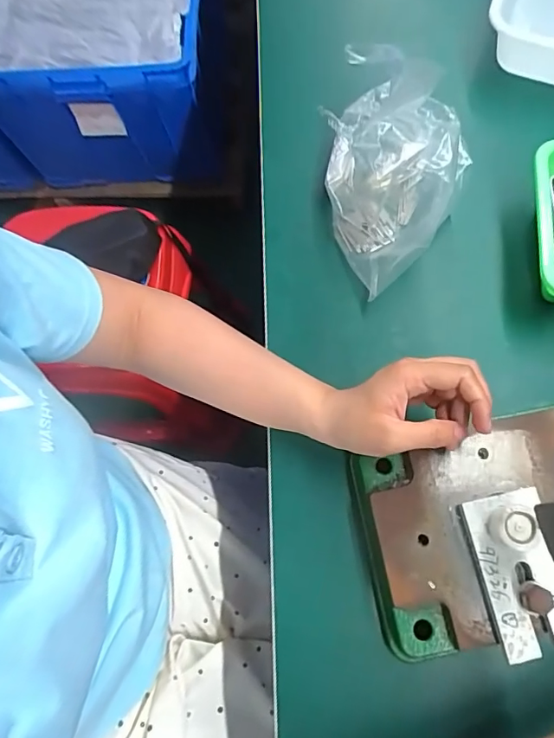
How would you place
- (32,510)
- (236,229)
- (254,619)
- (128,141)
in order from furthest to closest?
(236,229) → (128,141) → (254,619) → (32,510)

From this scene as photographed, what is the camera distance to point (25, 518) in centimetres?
28.7

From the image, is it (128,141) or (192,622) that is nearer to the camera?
(192,622)

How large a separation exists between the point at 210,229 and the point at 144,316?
0.96m

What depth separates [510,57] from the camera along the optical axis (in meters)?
0.50

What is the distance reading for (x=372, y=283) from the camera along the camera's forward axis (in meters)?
0.44

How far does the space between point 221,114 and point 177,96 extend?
0.39 meters

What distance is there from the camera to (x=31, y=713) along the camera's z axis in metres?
0.26

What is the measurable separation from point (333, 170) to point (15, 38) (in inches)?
39.35

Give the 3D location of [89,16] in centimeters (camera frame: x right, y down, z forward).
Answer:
(-40.0, -76.8, 107.3)

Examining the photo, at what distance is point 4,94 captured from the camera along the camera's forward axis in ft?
3.47

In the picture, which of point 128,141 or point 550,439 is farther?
point 128,141

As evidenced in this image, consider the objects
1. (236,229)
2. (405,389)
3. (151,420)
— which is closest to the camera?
(405,389)

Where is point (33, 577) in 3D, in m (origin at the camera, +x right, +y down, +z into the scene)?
(-0.130, 0.113, 0.284)

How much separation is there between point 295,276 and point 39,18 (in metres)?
1.03

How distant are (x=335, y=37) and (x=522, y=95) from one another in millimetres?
900

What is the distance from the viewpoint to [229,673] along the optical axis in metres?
0.50

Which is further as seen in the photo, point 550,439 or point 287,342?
point 287,342

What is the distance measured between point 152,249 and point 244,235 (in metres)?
0.58

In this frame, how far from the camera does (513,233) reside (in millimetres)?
465

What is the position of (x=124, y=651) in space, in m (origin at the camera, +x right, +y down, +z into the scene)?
(-0.128, 0.240, 0.441)

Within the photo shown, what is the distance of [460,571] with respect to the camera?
0.34 metres

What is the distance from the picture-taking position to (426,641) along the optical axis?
0.34 meters
